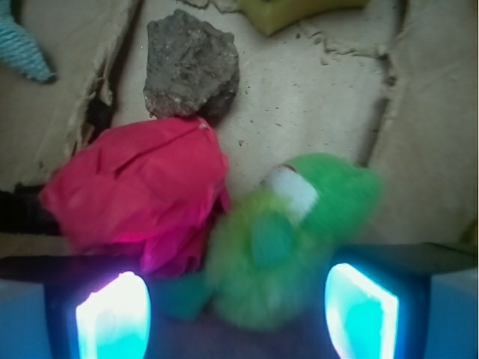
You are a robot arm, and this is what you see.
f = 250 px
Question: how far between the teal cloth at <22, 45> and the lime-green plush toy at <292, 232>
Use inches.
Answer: It comes to 4.7 inches.

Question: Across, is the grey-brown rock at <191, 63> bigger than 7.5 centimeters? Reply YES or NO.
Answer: NO

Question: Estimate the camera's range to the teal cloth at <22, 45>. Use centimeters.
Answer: Close to 8.5 centimeters.

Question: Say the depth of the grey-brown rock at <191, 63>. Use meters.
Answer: Looks like 0.079 meters.

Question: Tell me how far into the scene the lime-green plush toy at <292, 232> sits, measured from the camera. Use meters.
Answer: The lime-green plush toy at <292, 232> sits about 0.072 meters away.

